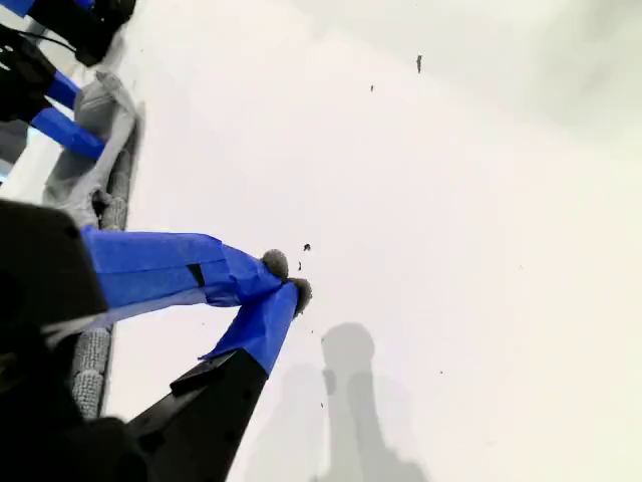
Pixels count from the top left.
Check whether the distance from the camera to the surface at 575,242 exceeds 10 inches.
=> no
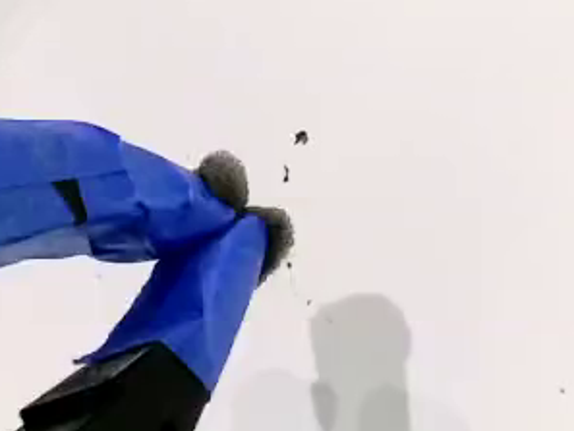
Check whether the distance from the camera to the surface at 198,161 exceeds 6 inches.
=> yes
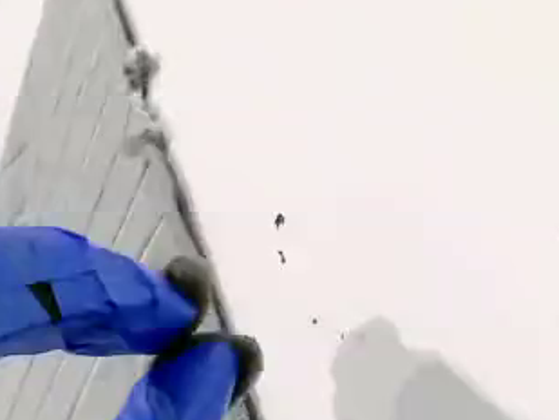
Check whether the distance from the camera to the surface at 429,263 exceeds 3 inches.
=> yes
